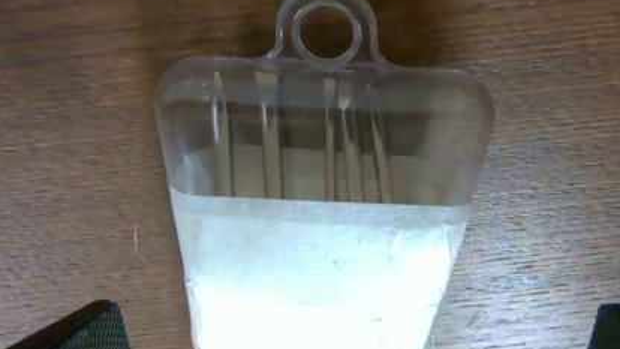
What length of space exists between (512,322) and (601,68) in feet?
0.275

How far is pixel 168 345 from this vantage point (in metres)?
0.164

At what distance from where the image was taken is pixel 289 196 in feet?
0.329

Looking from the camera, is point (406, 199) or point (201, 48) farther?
point (201, 48)

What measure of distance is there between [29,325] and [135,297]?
3.6 cm

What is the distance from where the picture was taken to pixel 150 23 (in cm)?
12.3

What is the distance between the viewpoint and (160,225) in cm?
14.6

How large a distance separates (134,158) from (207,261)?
47 mm

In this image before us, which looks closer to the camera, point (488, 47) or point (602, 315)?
point (602, 315)

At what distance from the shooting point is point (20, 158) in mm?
140

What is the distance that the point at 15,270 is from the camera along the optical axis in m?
0.154

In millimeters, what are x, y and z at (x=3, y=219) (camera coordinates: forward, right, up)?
(148, -87, -13)

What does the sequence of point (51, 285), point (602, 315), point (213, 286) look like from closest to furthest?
1. point (602, 315)
2. point (213, 286)
3. point (51, 285)

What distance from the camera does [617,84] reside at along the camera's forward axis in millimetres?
122

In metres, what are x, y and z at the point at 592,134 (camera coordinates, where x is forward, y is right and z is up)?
(0.127, 0.078, 0.011)

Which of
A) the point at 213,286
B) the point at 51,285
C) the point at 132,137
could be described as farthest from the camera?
the point at 51,285

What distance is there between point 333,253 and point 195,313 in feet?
0.133

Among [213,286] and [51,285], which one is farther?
[51,285]

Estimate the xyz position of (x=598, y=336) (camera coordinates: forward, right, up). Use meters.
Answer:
(0.090, 0.055, -0.031)

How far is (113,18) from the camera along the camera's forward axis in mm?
123

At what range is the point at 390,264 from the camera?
0.331ft

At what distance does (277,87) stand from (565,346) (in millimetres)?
132
